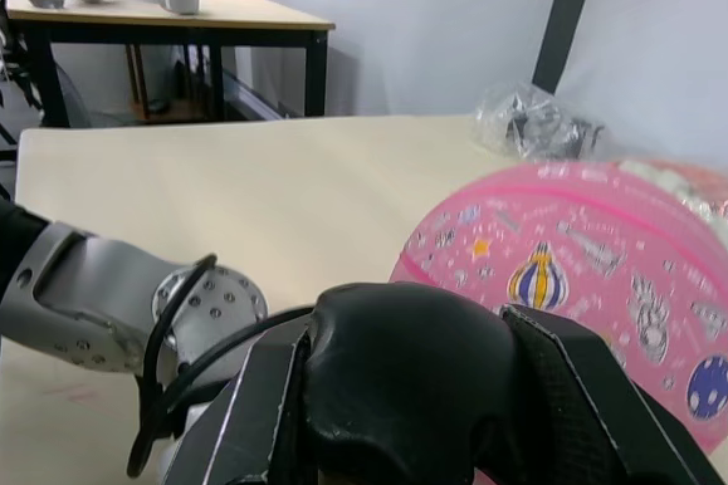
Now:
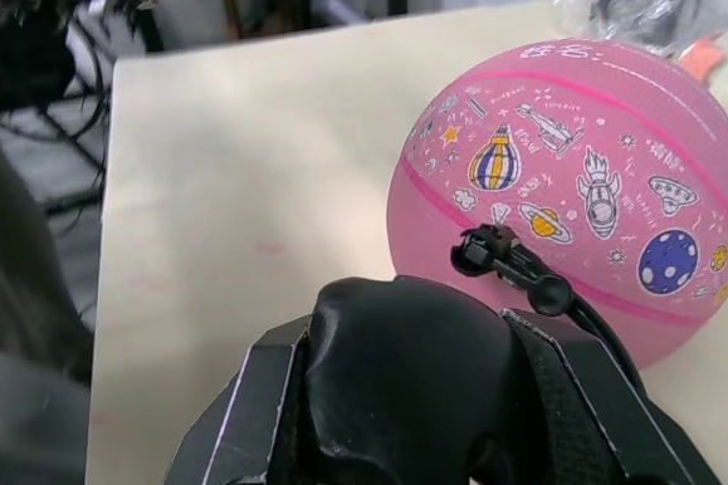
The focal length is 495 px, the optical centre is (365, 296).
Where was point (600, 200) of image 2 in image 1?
[650, 325]
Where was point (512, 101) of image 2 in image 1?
[547, 218]
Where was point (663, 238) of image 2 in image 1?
[706, 363]
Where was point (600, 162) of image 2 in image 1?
[647, 286]
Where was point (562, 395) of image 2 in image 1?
on the gripper
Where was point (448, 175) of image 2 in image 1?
[482, 290]
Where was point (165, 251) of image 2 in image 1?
hidden
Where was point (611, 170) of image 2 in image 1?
[658, 294]
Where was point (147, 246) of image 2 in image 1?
hidden
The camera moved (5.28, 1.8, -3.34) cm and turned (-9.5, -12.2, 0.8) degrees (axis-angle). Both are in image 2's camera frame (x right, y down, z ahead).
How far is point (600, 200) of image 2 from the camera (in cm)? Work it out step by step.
Match in image 1: (650, 325)
Lens distortion: small
Corrected for the turn = (650, 325) rotated by (9.5, 12.2, -0.8) degrees = (815, 235)
Shift in x = 815 - 600 = 215 px
Pixels from centre = 815 - 365 = 450 px
Depth = (focal length × move right - pixels from centre × move ahead) / shift = (495 × 5.28 - 450 × (-3.34)) / 215 = (2613.6 - (-1503)) / 215 = 4116.6 / 215 = 19.1 cm
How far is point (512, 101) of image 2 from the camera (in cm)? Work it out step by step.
Match in image 1: (547, 218)
Lens distortion: small
Corrected for the turn = (547, 218) rotated by (9.5, 12.2, -0.8) degrees = (689, 112)
Shift in x = 689 - 512 = 177 px
Pixels from centre = 689 - 365 = 324 px
Depth = (focal length × move right - pixels from centre × move ahead) / shift = (495 × 5.28 - 324 × (-3.34)) / 177 = (2613.6 - (-1082.16)) / 177 = 3695.76 / 177 = 20.9 cm
